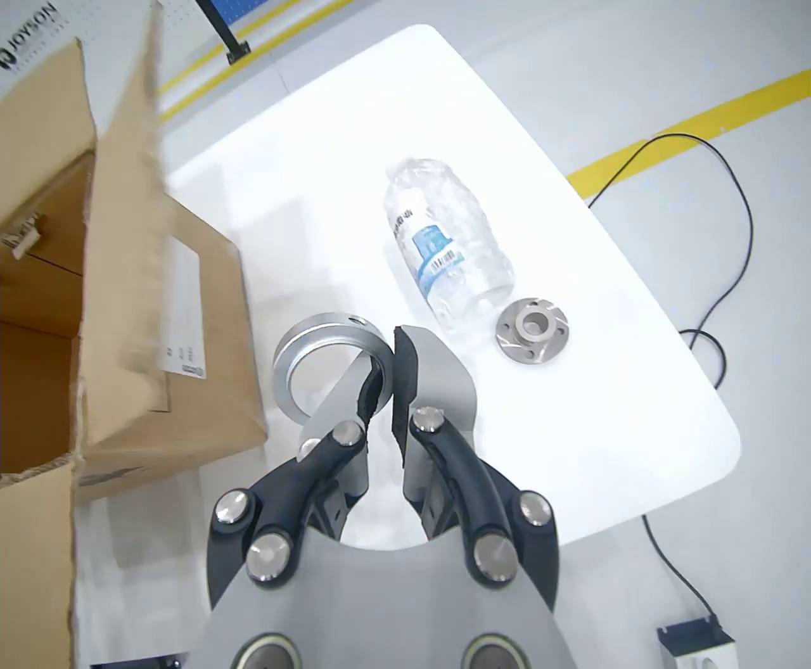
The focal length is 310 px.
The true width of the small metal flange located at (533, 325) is 5.6 cm.
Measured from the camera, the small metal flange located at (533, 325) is 24.9 cm away.
